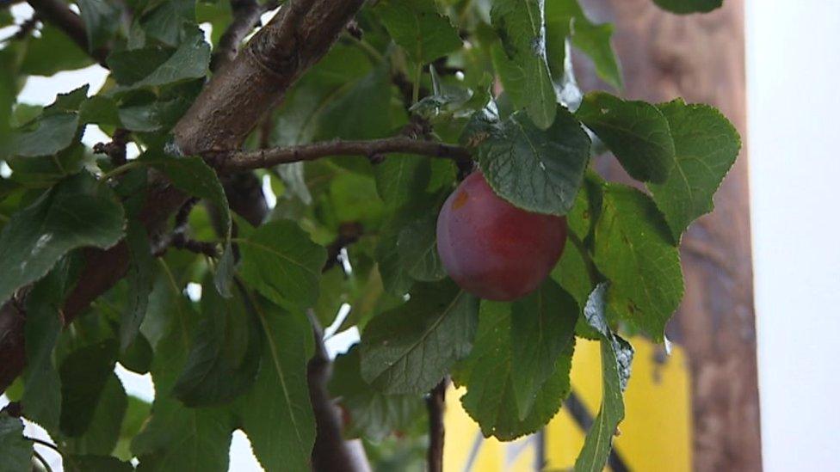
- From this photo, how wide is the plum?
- 4.4cm
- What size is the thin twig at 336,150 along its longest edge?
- close to 9.3cm
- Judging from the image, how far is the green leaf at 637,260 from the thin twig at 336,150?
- Estimated: 11.9cm.
